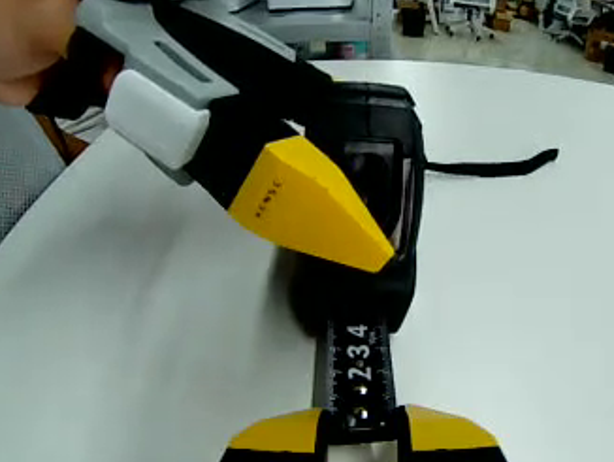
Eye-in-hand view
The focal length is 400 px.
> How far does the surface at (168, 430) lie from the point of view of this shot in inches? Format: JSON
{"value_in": 5.3}
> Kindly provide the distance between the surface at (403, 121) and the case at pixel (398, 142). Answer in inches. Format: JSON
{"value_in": 0.4}
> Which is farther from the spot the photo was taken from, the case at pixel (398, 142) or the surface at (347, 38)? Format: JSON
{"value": "surface at (347, 38)"}
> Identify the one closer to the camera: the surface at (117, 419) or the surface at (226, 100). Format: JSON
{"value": "surface at (226, 100)"}
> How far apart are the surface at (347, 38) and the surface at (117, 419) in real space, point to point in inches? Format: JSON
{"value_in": 36.4}
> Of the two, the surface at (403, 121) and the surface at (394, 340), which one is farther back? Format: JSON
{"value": "surface at (394, 340)"}
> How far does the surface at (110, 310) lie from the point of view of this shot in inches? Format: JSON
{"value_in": 7.2}
